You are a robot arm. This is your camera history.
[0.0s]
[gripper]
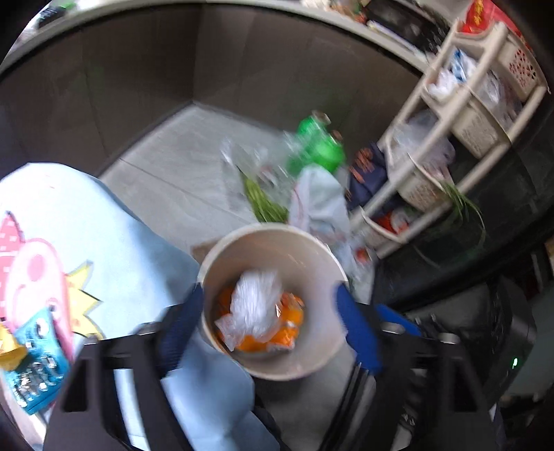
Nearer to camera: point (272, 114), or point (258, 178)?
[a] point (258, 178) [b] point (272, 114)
[a] point (258, 178)
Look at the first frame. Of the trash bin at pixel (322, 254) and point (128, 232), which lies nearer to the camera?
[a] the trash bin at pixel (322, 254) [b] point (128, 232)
[b] point (128, 232)
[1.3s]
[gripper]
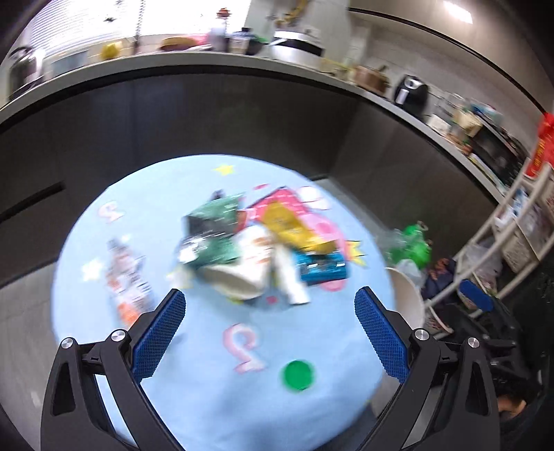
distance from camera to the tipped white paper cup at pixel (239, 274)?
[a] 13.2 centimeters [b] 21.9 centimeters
[b] 21.9 centimeters
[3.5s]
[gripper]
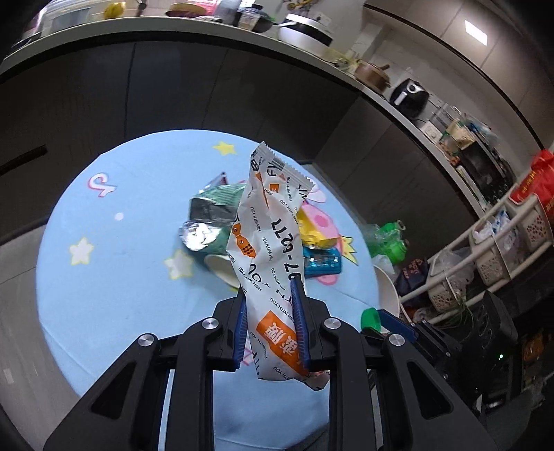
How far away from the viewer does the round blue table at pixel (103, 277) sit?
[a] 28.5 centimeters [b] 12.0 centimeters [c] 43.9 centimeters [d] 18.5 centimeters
[d] 18.5 centimeters
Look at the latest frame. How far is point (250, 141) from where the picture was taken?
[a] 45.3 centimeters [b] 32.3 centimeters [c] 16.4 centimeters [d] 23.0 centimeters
[a] 45.3 centimeters
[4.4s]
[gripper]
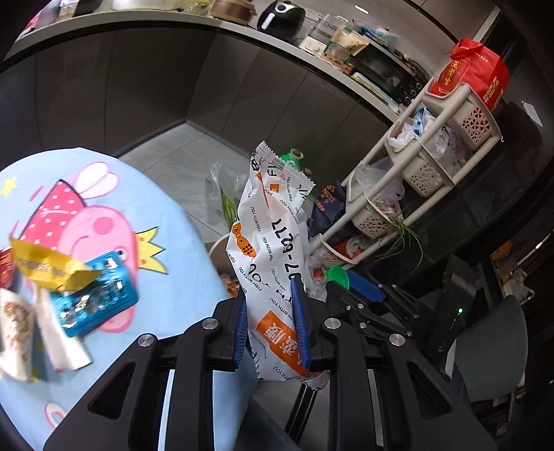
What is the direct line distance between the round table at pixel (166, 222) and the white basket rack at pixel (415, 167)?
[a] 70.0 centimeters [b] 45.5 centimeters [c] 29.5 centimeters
[a] 70.0 centimeters
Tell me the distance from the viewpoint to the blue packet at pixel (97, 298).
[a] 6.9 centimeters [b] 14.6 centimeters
[b] 14.6 centimeters
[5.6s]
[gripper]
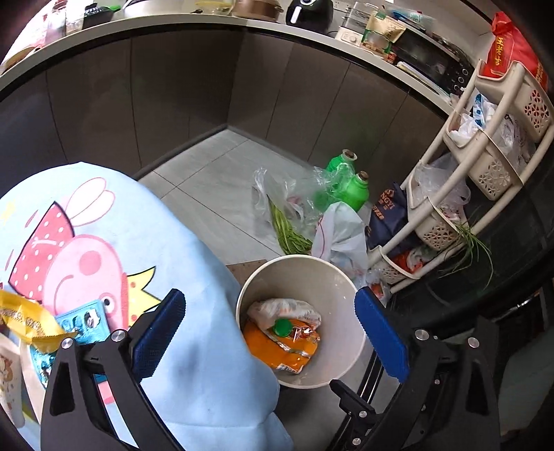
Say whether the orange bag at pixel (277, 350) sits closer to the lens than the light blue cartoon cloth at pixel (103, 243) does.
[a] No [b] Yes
[a] No
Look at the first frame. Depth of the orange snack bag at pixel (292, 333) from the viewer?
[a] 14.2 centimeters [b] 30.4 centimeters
[b] 30.4 centimeters
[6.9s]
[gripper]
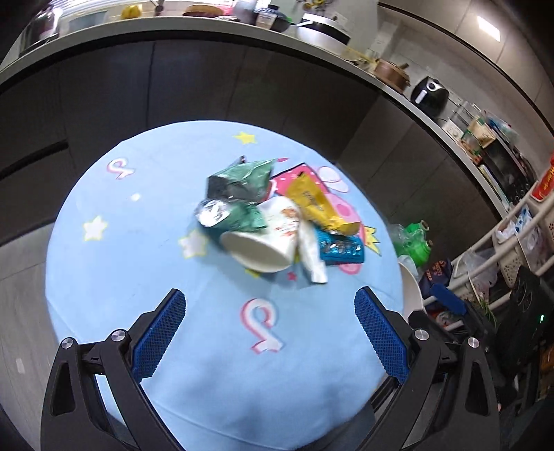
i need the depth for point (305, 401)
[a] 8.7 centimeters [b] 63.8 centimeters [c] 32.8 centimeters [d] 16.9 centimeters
[d] 16.9 centimeters
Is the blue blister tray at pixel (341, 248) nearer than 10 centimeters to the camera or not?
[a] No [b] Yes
[a] No
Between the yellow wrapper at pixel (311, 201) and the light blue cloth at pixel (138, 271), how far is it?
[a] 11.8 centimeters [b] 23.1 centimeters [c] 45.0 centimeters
[b] 23.1 centimeters
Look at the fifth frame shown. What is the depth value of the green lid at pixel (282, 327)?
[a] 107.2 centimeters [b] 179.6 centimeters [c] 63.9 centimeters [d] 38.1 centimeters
[d] 38.1 centimeters
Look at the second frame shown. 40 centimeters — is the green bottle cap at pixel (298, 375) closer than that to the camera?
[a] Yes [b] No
[a] Yes
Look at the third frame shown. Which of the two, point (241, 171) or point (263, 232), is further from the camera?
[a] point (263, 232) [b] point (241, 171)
[b] point (241, 171)
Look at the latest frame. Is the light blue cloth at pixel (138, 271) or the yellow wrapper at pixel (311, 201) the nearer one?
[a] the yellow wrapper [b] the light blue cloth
[b] the light blue cloth
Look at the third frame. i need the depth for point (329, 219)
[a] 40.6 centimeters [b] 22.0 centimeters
[a] 40.6 centimeters
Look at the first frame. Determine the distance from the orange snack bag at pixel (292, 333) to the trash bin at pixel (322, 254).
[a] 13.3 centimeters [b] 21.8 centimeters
[a] 13.3 centimeters
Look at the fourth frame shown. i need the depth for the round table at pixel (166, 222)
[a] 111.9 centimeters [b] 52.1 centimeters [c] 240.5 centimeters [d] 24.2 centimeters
[d] 24.2 centimeters
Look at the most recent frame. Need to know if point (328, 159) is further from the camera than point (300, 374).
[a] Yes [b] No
[a] Yes
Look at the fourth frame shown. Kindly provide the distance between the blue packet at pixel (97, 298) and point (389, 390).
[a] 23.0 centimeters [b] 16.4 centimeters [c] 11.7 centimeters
[a] 23.0 centimeters
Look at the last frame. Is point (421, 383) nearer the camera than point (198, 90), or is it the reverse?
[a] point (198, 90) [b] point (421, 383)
[b] point (421, 383)
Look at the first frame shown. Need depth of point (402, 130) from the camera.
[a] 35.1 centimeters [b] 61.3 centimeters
[b] 61.3 centimeters
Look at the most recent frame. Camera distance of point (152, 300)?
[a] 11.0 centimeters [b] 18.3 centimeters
[b] 18.3 centimeters
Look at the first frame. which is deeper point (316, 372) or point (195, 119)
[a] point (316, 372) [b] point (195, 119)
[b] point (195, 119)
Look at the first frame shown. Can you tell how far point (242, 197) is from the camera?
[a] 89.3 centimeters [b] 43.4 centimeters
[a] 89.3 centimeters
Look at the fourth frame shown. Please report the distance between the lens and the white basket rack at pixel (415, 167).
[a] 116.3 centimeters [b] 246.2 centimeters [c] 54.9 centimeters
[c] 54.9 centimeters
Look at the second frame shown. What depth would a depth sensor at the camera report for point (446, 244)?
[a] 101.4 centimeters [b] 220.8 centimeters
[a] 101.4 centimeters
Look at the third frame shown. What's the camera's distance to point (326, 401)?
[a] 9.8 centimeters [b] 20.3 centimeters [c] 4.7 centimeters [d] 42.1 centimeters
[b] 20.3 centimeters
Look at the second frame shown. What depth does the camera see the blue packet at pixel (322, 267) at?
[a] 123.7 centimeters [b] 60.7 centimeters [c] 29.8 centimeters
[c] 29.8 centimeters
